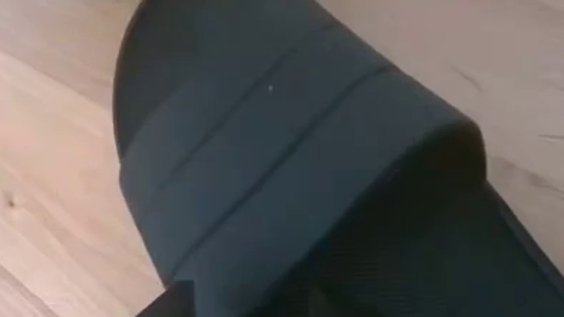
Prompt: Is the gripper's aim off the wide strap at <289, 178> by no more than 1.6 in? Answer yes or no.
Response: yes

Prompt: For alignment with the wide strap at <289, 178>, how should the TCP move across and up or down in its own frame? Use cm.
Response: In the end effector's frame, pointing the fingers straight at the wide strap at <289, 178> calls for a shift of 0.7 cm right and 2.6 cm up.

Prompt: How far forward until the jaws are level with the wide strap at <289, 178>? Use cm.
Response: Counting only the direction the gripper points, the wide strap at <289, 178> is ahead of the jaw tips by 1.0 cm.

